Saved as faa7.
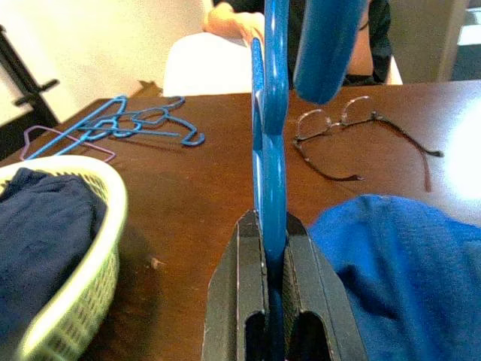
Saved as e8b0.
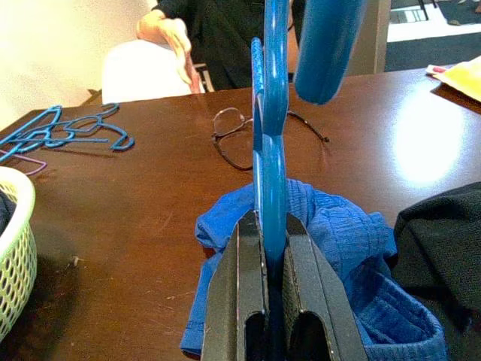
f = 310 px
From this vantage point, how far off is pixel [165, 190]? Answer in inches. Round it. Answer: 17
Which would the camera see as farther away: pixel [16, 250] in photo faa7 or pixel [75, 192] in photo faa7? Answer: pixel [75, 192] in photo faa7
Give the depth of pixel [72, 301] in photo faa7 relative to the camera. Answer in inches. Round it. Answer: 8
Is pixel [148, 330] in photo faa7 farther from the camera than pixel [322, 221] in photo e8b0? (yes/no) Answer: Yes
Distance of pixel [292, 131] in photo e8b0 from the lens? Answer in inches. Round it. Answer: 18
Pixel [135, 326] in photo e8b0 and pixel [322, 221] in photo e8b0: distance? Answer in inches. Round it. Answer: 8
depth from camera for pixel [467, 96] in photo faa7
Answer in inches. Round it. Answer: 18
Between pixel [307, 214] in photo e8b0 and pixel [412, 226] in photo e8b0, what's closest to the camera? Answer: pixel [412, 226] in photo e8b0
